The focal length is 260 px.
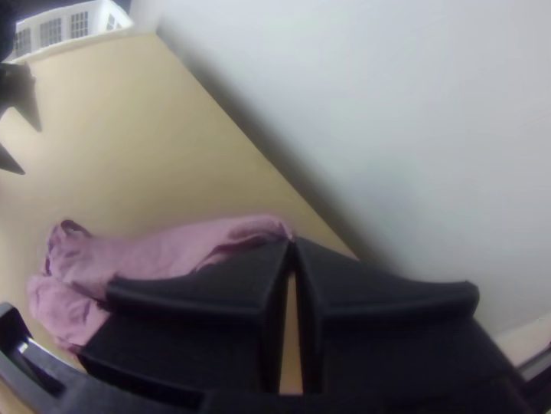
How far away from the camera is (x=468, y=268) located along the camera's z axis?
1.808 ft

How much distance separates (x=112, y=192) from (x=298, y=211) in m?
0.359

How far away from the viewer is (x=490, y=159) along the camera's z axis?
0.408 meters

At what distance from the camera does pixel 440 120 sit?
1.481 feet

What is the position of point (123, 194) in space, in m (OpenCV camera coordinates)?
(-0.259, -0.014, 0.395)

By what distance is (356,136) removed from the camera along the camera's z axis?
0.608 m

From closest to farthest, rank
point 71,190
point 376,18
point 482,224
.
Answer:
1. point 71,190
2. point 376,18
3. point 482,224

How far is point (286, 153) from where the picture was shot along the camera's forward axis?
2.588ft

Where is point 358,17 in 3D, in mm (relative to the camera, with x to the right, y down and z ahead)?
(180, -417, 451)

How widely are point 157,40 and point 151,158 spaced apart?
18.67 inches

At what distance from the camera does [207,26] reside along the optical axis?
0.765 m

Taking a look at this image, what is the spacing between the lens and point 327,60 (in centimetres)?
55.7

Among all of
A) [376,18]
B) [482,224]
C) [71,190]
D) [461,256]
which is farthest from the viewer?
[461,256]

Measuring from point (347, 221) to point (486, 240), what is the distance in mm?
405

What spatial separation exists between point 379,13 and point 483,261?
0.654 m

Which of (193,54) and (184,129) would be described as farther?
(193,54)

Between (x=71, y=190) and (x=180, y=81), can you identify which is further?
(x=180, y=81)

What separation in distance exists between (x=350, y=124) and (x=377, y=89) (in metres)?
0.118

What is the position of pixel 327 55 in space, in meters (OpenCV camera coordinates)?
(0.123, -0.362, 0.548)

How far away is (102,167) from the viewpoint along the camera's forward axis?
1.301 feet

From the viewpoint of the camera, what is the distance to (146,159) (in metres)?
0.445

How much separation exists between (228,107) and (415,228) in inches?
28.21

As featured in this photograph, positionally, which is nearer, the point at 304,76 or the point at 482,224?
the point at 482,224
